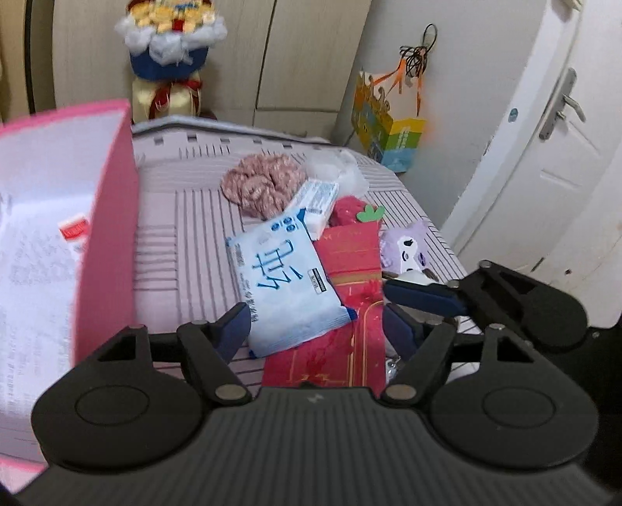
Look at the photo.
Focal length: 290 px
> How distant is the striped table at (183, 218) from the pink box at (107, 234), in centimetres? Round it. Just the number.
14
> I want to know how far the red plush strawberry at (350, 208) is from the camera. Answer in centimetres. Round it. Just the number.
31
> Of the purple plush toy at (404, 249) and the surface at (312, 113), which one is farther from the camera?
surface at (312, 113)
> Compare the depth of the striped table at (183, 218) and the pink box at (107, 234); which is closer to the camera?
pink box
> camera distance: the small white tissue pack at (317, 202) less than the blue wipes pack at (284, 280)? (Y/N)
N.
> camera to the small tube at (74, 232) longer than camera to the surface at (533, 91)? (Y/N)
N.
